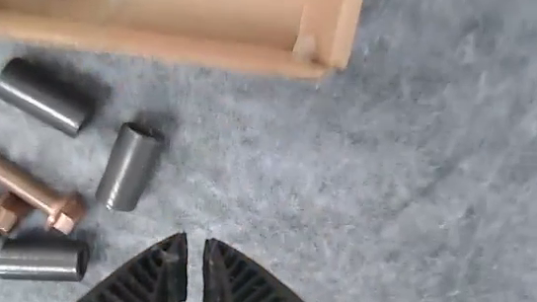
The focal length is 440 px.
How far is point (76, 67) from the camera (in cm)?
18.1
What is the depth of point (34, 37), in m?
0.137
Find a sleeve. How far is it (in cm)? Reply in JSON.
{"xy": [127, 165], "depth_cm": 17.4}
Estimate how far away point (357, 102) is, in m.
0.182
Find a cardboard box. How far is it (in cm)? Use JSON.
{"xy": [133, 37], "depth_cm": 15.8}
